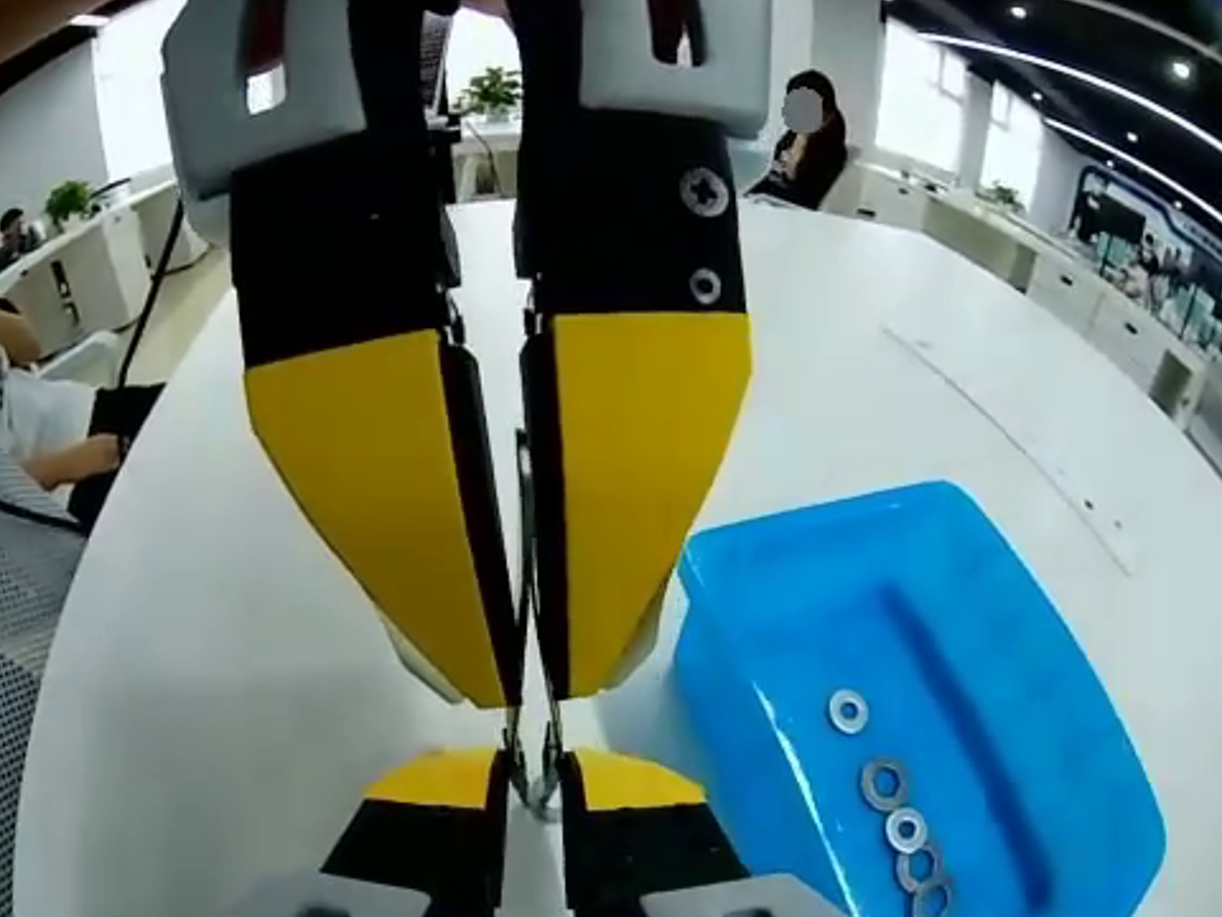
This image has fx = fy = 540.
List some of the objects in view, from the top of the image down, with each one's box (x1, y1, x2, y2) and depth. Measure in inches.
1. green potted plant: [456, 66, 522, 122], 90.5 in
2. white cabinet: [855, 168, 932, 232], 93.7 in
3. white cabinet: [127, 181, 209, 273], 102.5 in
4. metal washer: [827, 688, 868, 736], 5.9 in

